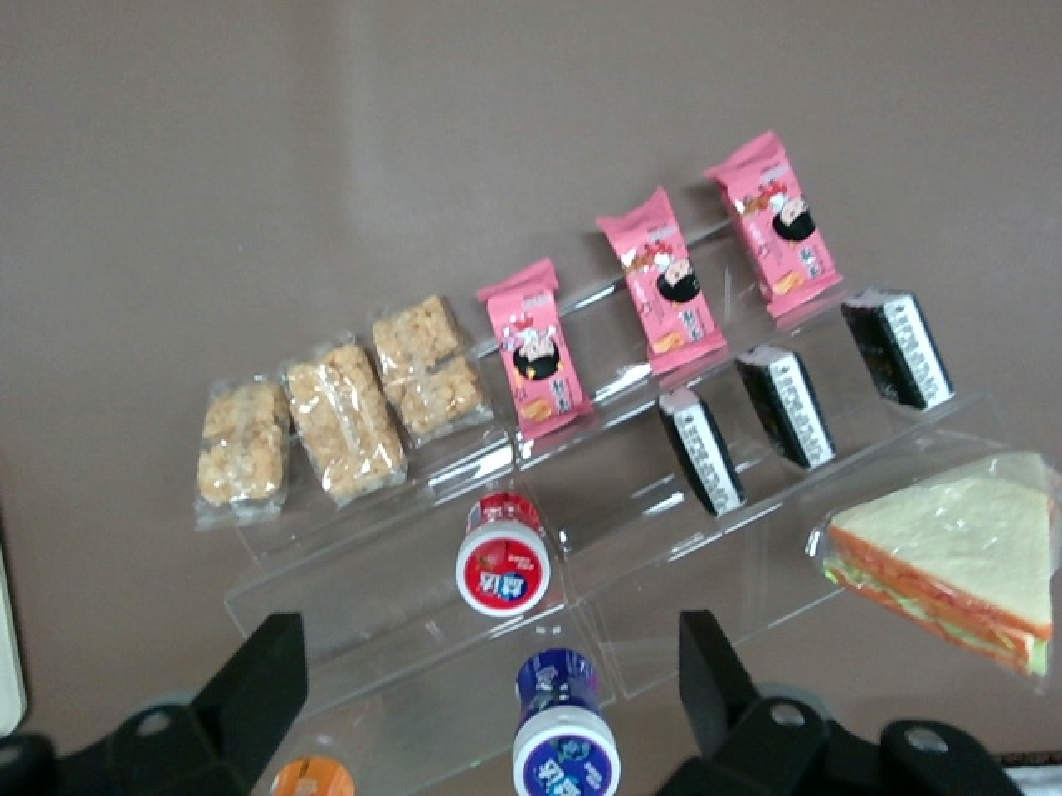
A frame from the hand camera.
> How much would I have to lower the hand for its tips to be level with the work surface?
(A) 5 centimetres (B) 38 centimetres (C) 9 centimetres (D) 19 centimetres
B
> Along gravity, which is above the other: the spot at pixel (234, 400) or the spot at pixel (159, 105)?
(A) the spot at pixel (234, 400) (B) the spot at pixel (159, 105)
A
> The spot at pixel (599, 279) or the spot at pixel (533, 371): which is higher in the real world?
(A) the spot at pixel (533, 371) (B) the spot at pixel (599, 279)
A
